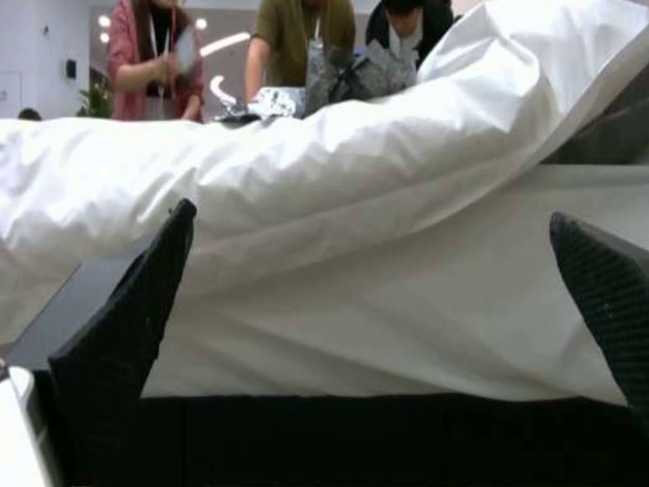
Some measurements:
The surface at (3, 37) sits 145 in from the camera.
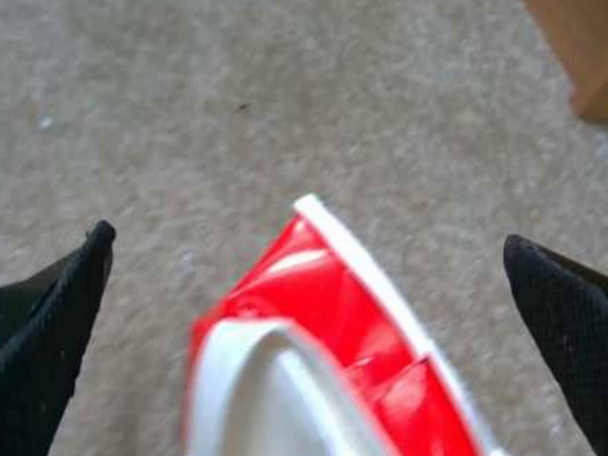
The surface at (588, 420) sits 4 in from the camera.
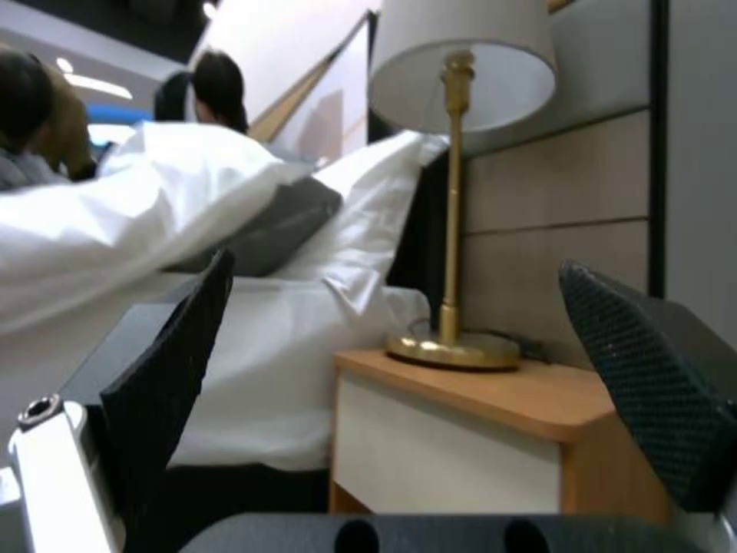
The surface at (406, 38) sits 20 in from the camera.
